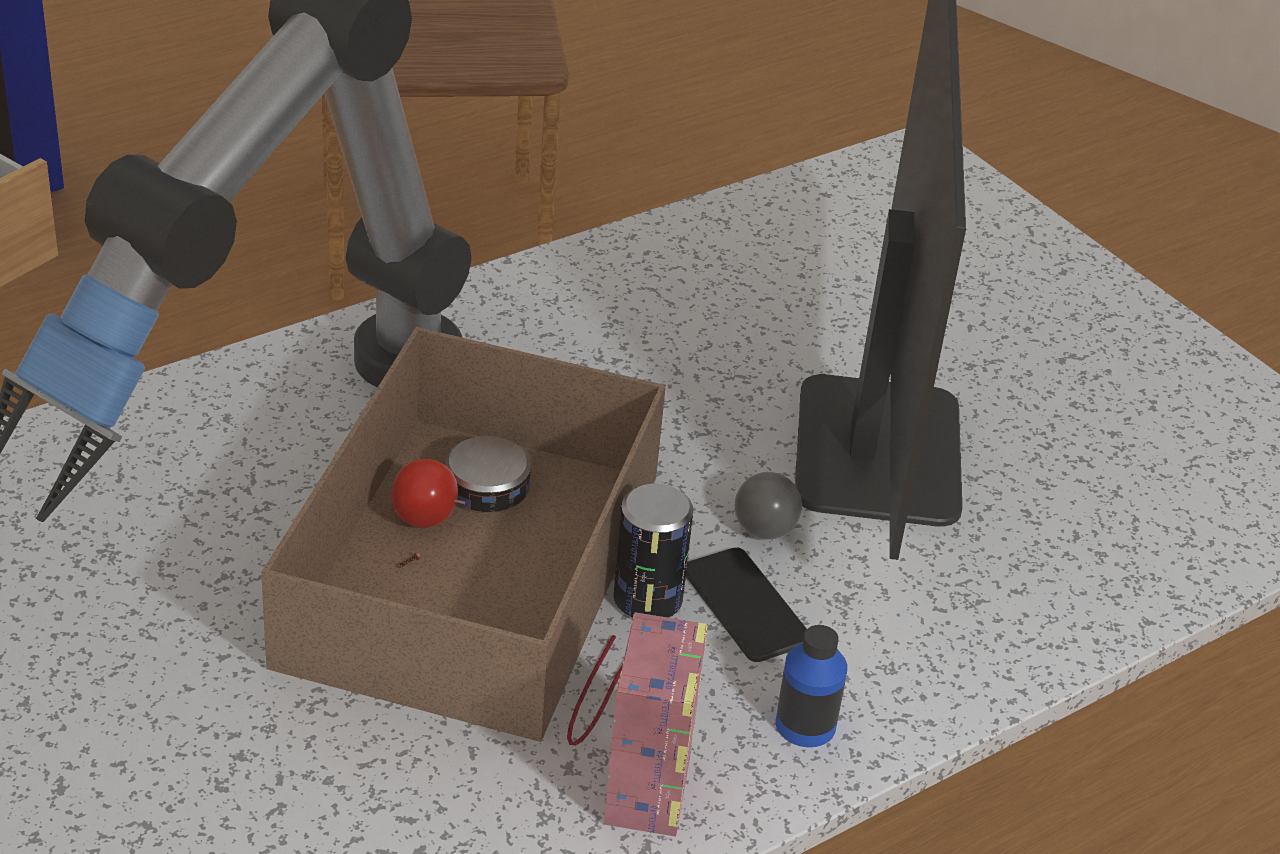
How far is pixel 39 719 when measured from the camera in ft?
6.062

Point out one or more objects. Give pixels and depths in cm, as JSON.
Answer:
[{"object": "phone", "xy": [746, 604], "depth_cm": 201.2}]

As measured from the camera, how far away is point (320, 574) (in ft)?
6.524

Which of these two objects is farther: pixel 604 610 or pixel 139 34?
pixel 139 34

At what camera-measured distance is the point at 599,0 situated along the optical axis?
4880 mm

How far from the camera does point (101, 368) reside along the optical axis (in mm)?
1813

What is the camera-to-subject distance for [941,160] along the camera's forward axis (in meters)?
1.872

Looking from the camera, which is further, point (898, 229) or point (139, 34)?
point (139, 34)

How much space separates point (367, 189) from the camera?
6.761 feet

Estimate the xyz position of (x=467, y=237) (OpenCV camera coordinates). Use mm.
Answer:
(-333, -366, 4104)

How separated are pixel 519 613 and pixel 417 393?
0.298 meters

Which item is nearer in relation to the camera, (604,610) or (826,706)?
(826,706)

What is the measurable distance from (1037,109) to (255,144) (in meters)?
3.073

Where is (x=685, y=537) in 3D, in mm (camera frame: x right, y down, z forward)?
(42, 101, 1941)

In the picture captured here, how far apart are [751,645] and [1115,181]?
2.717 metres

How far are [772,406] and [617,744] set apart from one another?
61.5 centimetres

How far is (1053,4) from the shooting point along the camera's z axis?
15.855 ft

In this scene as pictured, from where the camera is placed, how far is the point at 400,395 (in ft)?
6.922
